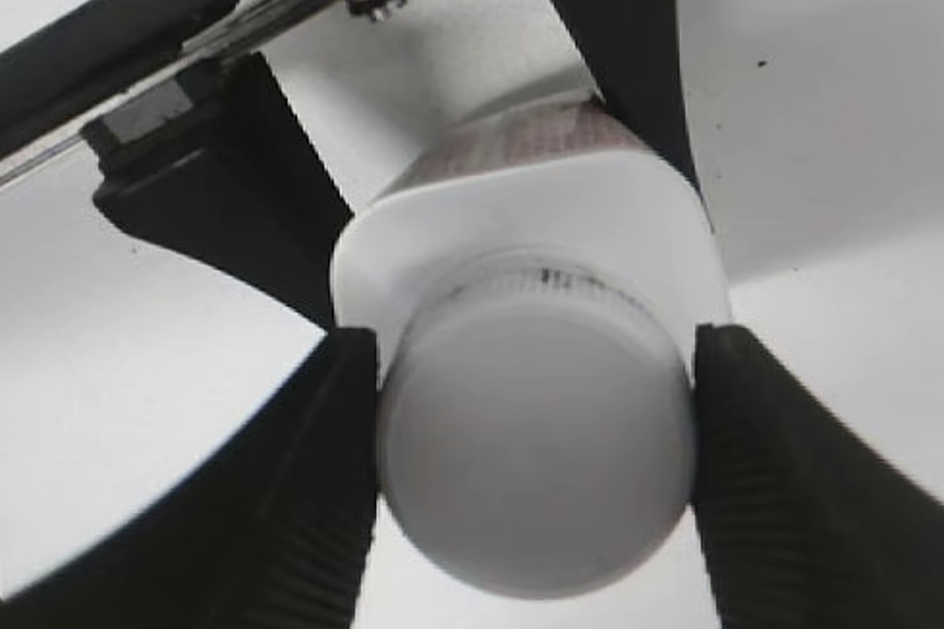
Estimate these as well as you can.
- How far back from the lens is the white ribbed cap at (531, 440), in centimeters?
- 10.1 cm, roughly.
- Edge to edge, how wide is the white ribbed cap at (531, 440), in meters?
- I'd say 0.034 m.
